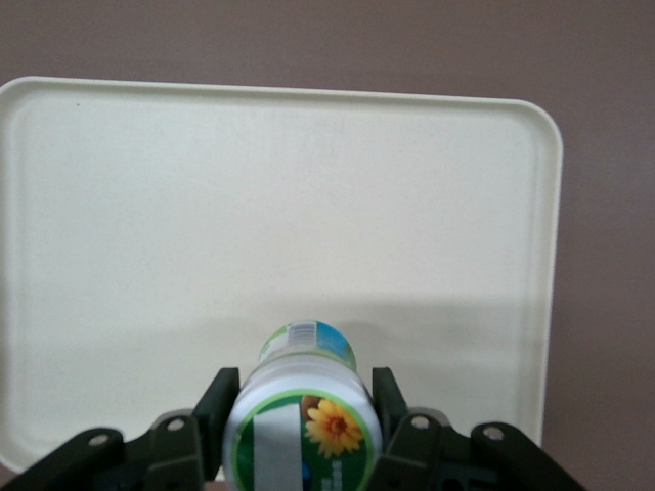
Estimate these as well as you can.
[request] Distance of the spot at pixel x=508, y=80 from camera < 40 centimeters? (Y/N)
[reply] Y
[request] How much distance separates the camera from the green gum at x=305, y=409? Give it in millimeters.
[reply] Looks like 129 millimeters.
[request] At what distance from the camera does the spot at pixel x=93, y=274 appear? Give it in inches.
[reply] The depth is 10.6 inches.
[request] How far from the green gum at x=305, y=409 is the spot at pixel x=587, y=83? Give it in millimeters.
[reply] About 289 millimeters apart.
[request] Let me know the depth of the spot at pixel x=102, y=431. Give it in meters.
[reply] Depth: 0.102 meters.
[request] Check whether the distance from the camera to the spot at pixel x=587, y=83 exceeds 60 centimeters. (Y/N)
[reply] N
